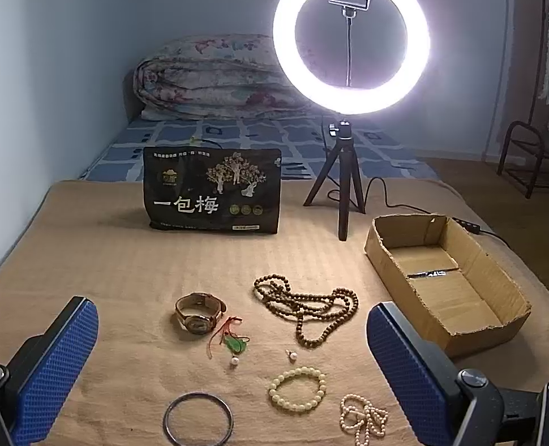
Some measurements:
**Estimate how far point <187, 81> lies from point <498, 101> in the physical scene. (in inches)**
They're about 79.5 inches apart.

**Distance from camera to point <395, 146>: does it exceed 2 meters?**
No

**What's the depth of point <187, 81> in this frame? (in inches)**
It's 47.5 inches away.

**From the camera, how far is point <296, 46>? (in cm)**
Somewhere near 51.3 centimeters.

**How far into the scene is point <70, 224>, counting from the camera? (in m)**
0.581 meters, roughly.

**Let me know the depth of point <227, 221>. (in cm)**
60.2 centimeters from the camera.

